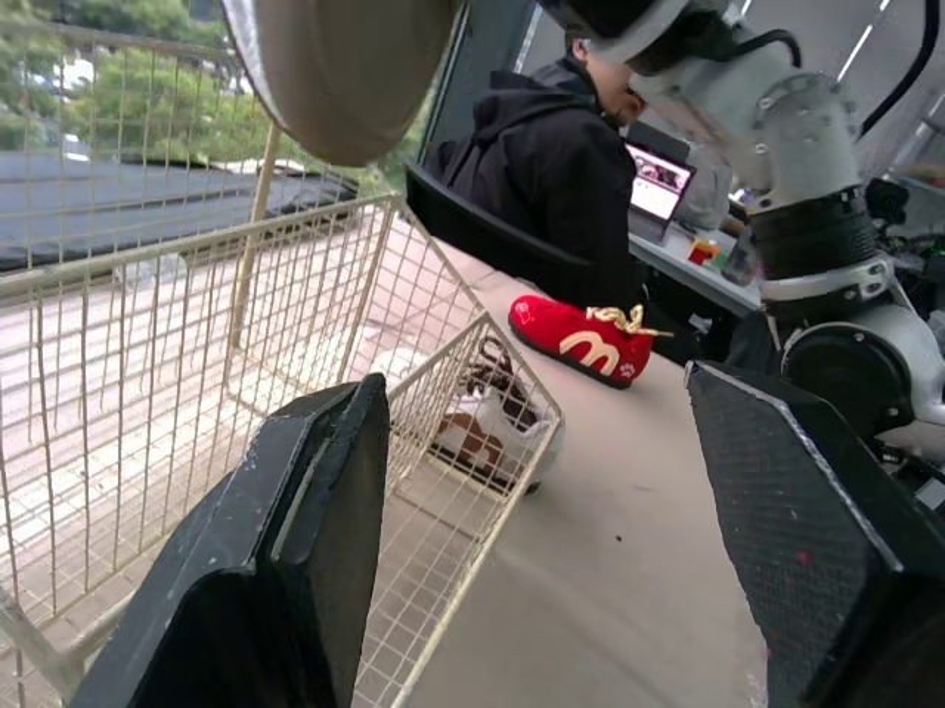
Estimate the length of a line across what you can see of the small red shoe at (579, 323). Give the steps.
Real size ~ 15.0 cm
Opposite edges: (526, 297), (649, 358)
Apparent size = sqrt((649 - 526)**2 + (358 - 297)**2) = 137 px
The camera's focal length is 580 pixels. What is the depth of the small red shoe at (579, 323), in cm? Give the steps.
Depth = focal length * real size / apparent size = 580 * 15.0 / 137 = 63.5 cm
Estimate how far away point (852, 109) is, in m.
0.284
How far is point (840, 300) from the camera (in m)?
0.302
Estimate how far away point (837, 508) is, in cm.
6.2
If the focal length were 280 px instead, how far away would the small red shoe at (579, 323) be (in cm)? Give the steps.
Depth = focal length * real size / apparent size = 280 * 15.0 / 137 = 30.7 cm
